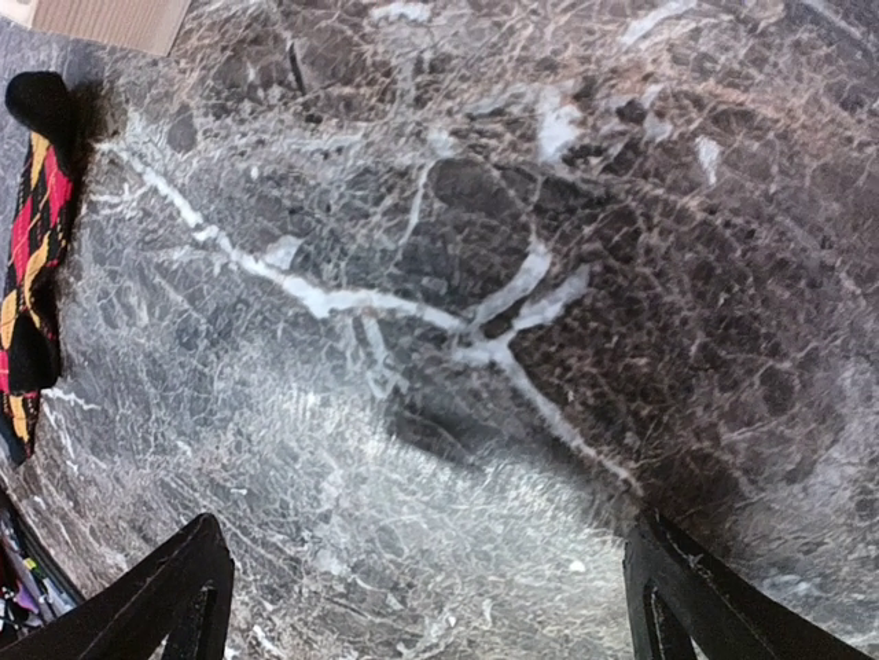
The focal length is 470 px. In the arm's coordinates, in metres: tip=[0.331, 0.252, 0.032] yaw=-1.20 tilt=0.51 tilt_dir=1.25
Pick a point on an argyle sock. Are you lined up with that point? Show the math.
Argyle sock: pixel (47, 189)
Going straight down, the gripper lands at: (460, 524)
Offset right in the picture ≈ -0.198 m
Offset up in the picture ≈ 0.109 m
Picture right, in the arm's axes = (cos(yaw), sin(yaw)) = (cos(-1.20), sin(-1.20)) = (0.362, -0.932)
Picture up, in the arm's axes = (-sin(yaw), cos(yaw)) = (0.932, 0.362)
Move = offset right * picture right + offset up * picture up = -0.198 * (0.362, -0.932) + 0.109 * (0.932, 0.362) = (0.030, 0.224) m
New position = tip + move = (0.331, 0.252) + (0.030, 0.224) = (0.361, 0.476) m
Length of the move = sqrt(0.030^2 + 0.224^2) = 0.226 m
Lined up (within 0.02 m)? 0.226 >= 0.02, so no
